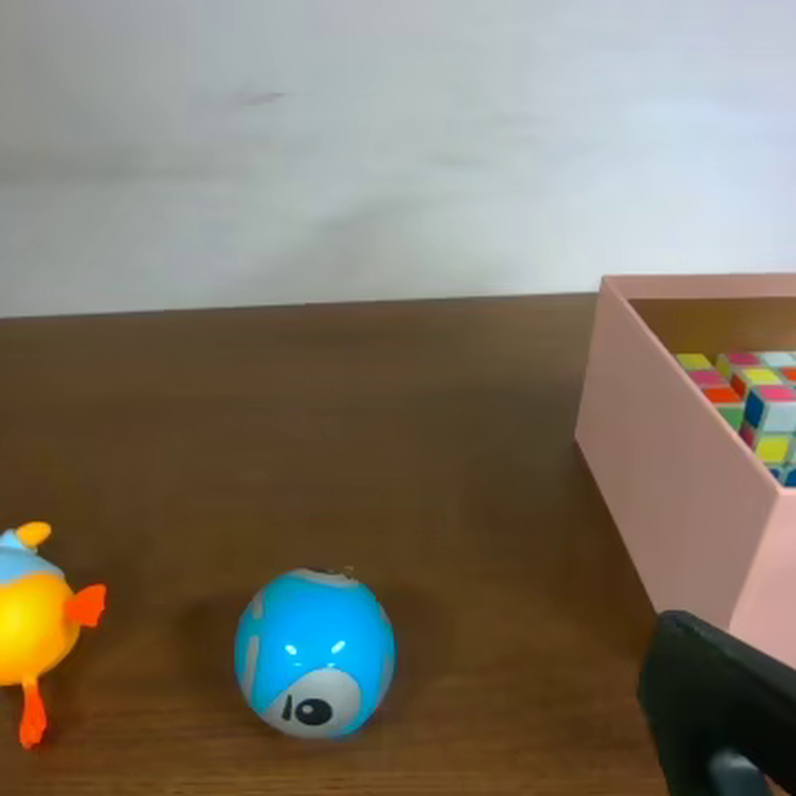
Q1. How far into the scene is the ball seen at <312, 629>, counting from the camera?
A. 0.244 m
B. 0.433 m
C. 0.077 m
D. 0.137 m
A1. A.

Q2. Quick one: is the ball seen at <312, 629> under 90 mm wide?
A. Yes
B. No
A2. A.

